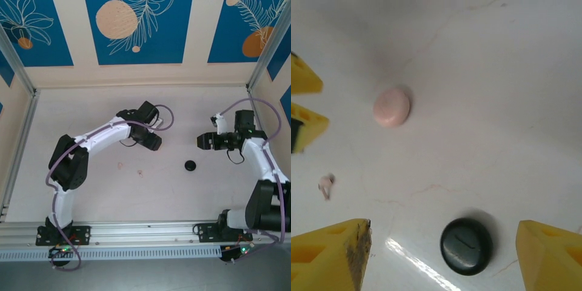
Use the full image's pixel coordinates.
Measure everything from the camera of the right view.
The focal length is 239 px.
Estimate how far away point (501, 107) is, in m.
0.238
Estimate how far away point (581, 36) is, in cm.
21.5
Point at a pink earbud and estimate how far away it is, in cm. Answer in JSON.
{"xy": [327, 185], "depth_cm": 33.0}
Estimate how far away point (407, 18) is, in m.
0.327
